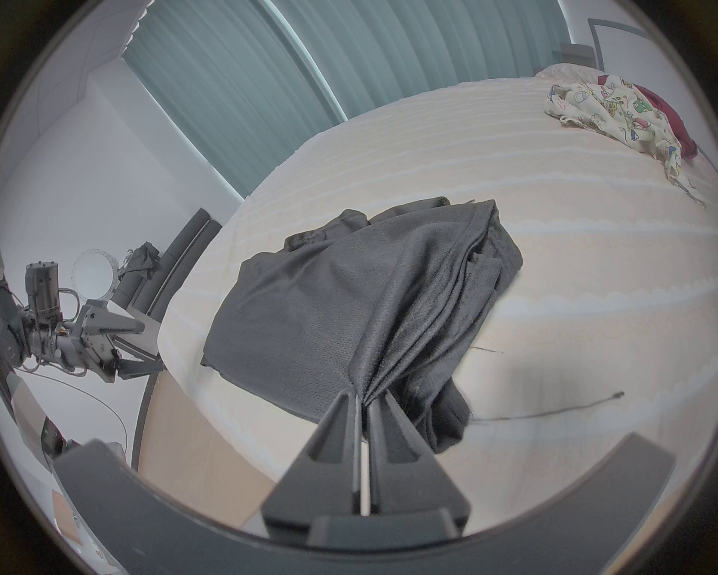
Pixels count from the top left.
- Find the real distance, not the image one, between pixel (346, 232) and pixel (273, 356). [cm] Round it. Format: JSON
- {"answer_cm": 14}
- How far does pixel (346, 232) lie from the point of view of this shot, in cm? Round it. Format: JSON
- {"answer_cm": 21}
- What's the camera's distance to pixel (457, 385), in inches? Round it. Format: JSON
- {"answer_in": 4}
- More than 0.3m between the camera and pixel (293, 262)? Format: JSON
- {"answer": false}
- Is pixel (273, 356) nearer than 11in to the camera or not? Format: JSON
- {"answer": true}
